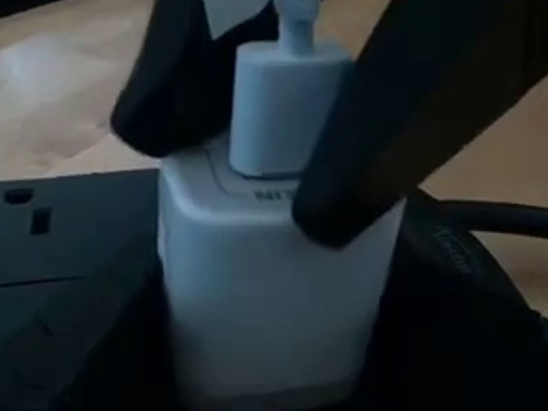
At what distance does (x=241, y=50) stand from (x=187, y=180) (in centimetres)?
2.0

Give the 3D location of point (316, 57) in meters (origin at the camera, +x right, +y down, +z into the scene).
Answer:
(0.006, -0.020, 0.080)

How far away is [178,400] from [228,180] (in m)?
0.038

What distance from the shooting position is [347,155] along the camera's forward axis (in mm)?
77

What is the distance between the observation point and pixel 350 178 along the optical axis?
0.077 meters

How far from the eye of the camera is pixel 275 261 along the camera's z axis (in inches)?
3.34

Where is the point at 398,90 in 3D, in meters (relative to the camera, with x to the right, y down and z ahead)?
(0.015, -0.014, 0.074)

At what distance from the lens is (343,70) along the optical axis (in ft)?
0.266

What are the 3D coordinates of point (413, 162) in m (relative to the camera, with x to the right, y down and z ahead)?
(0.018, -0.006, 0.079)

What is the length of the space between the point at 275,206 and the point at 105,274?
0.028m

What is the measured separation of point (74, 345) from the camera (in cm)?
6.6

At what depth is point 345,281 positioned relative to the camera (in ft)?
0.293

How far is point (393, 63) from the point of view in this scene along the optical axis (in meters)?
0.075

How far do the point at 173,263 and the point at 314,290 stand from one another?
21mm

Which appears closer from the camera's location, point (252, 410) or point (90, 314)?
point (90, 314)

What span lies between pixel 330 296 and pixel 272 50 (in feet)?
0.120

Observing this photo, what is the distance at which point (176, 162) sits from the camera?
0.089m

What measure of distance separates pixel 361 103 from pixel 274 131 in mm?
13

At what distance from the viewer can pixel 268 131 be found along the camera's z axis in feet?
0.271
